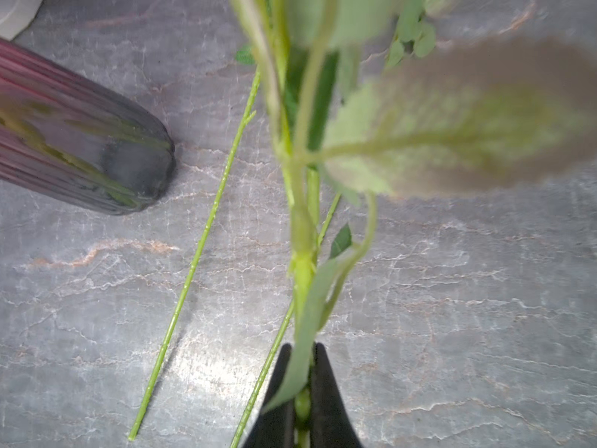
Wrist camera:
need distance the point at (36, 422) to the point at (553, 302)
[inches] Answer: about 19.6 in
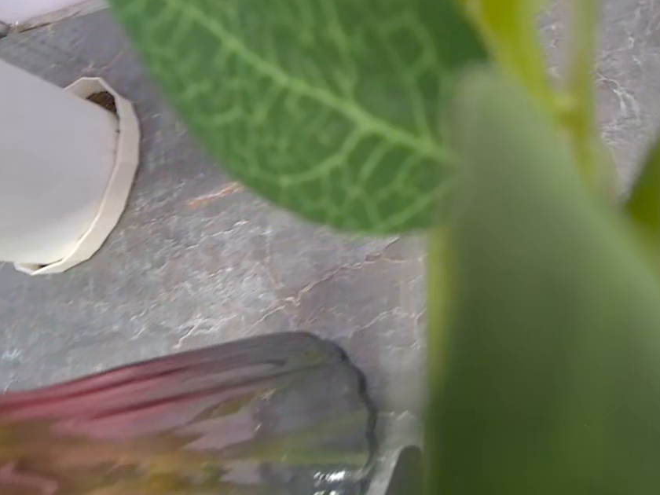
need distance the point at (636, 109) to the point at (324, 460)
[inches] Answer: about 8.8 in
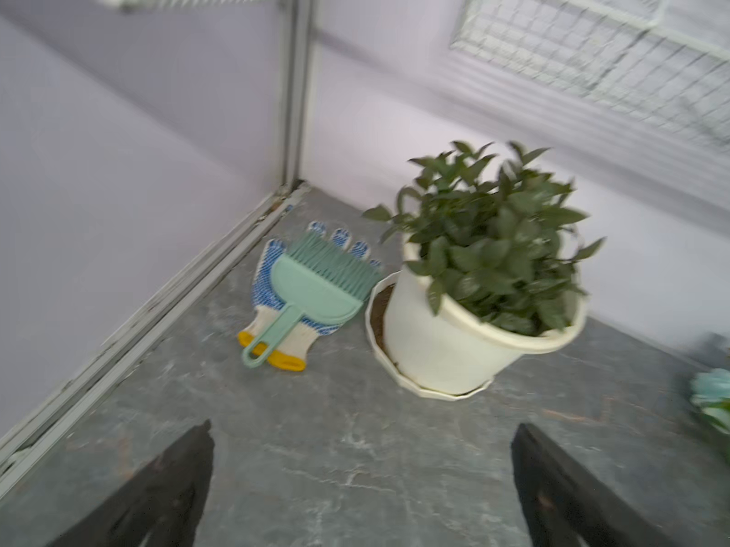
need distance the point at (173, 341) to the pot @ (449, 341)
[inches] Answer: about 10.5 in
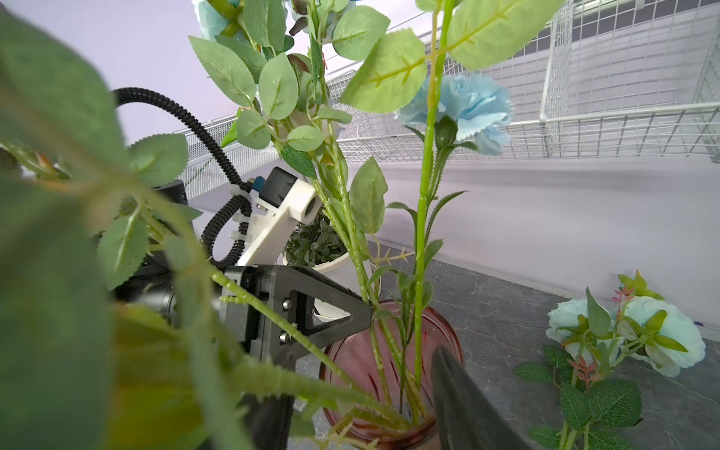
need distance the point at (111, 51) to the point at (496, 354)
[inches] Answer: about 33.3 in
